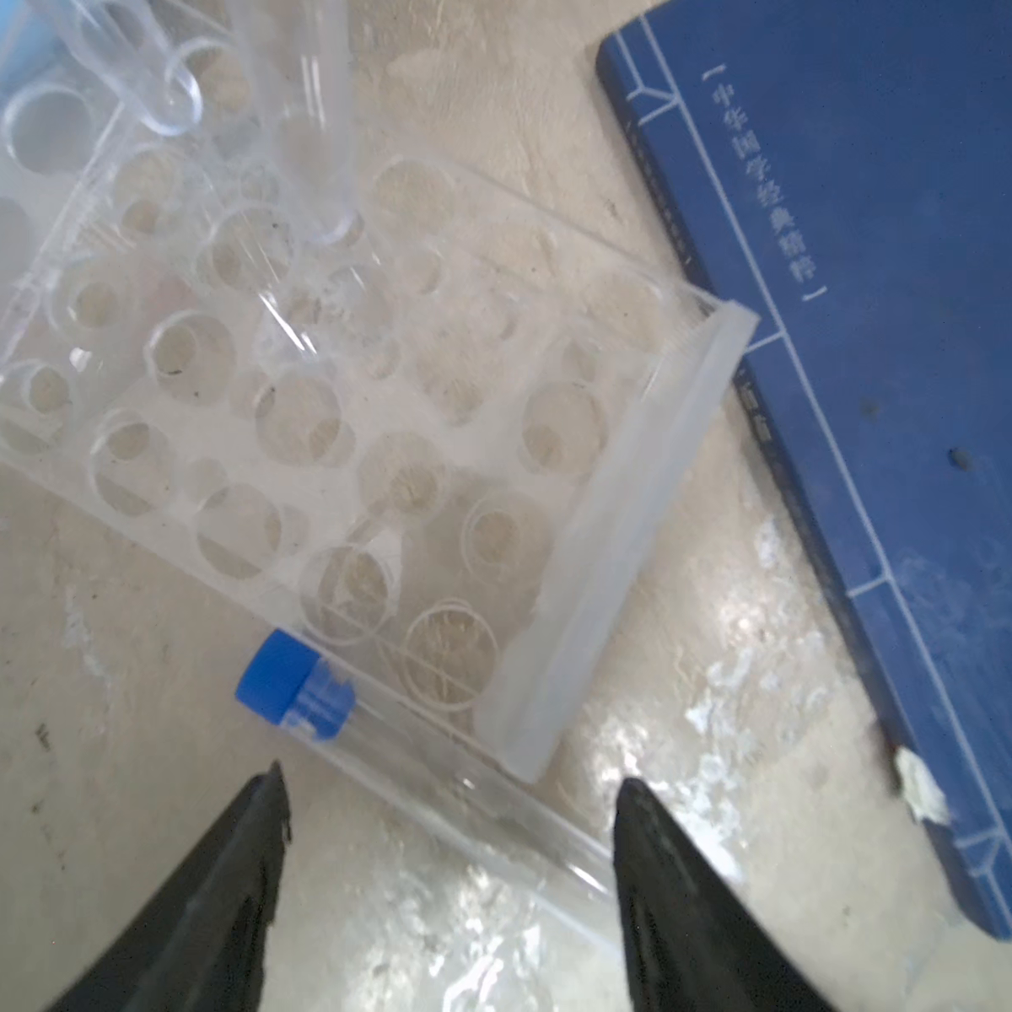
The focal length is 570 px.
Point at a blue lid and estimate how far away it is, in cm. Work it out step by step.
Pixel: (292, 690)
Opposite edges: (251, 661), (345, 719)
Apparent size = sqrt((345 - 251)**2 + (719 - 661)**2) = 110 px
True size ~ 2.1 cm
Distance = focal length * true size / apparent size = 570 * 2.1 / 110 = 10.9 cm
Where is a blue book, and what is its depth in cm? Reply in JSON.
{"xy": [983, 195], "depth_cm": 11.0}
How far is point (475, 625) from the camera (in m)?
0.12
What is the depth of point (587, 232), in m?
0.12
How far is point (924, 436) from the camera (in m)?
0.11
